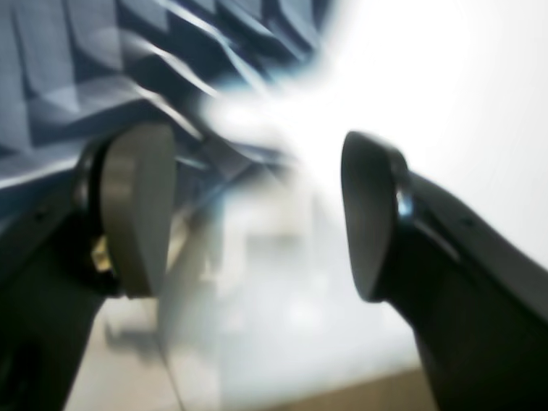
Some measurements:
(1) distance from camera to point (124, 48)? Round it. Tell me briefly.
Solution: The distance between the lens and point (124, 48) is 20 cm.
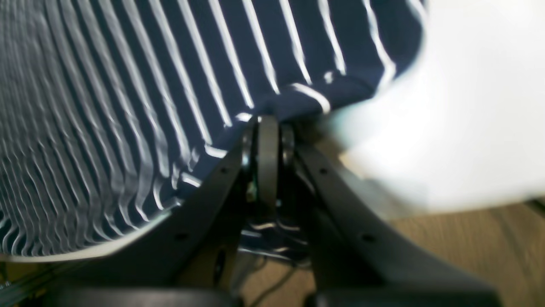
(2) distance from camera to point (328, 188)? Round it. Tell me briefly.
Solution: The distance between the lens and point (328, 188) is 7 cm.
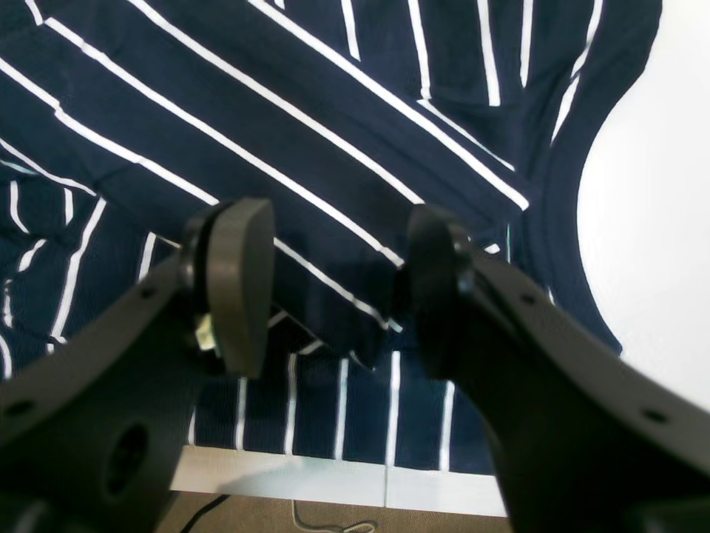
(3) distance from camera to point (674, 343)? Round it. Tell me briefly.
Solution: The distance between the lens and point (674, 343) is 20 cm.
